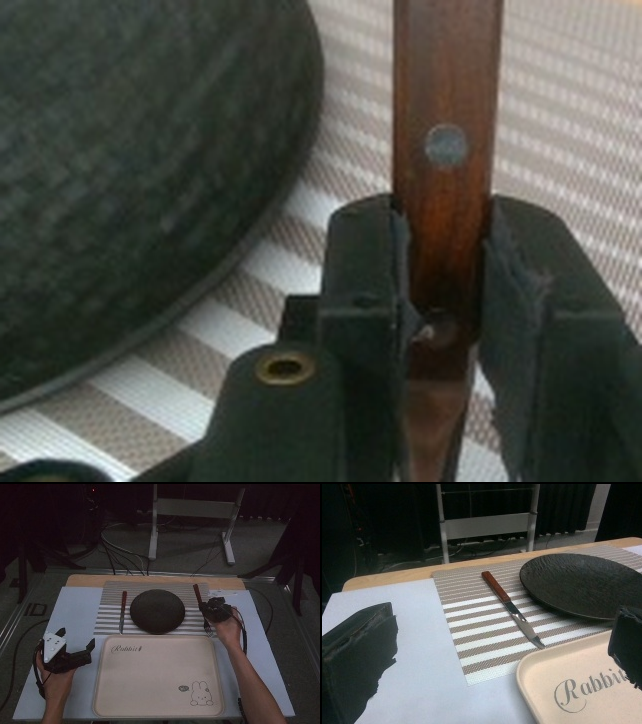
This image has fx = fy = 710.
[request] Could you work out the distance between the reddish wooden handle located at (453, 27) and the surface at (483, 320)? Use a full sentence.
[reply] The reddish wooden handle located at (453, 27) and the surface at (483, 320) are 3.8cm apart.
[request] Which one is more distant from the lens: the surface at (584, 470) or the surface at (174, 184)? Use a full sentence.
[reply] Measured from the camera, the farther of the surface at (584, 470) and the surface at (174, 184) is the surface at (174, 184).
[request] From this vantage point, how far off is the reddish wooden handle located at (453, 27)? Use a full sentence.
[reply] Judging by eye, the reddish wooden handle located at (453, 27) is 8.2cm from the camera.
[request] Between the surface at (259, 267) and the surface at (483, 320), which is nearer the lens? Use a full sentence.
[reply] Comparing the surface at (483, 320) and the surface at (259, 267), the smaller distance from the camera belongs to the surface at (483, 320).
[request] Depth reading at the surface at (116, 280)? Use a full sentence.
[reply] Relative to the camera, the surface at (116, 280) sits at a depth of 17.7cm.
